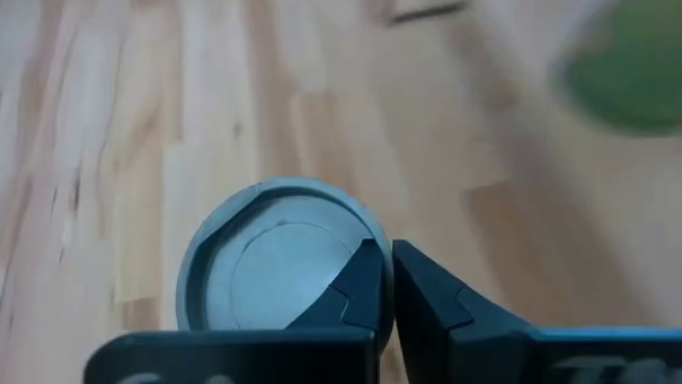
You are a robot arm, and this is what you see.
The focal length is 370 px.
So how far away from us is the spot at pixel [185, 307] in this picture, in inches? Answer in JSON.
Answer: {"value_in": 4}
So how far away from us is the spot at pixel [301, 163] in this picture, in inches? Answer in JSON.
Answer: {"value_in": 14}
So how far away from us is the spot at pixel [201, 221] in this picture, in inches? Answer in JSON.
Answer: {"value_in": 13}
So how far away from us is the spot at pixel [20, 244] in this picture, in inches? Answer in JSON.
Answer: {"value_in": 13}
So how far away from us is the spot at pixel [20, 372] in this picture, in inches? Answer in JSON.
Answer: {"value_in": 11}
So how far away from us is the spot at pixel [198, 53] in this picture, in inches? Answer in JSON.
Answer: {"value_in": 16}
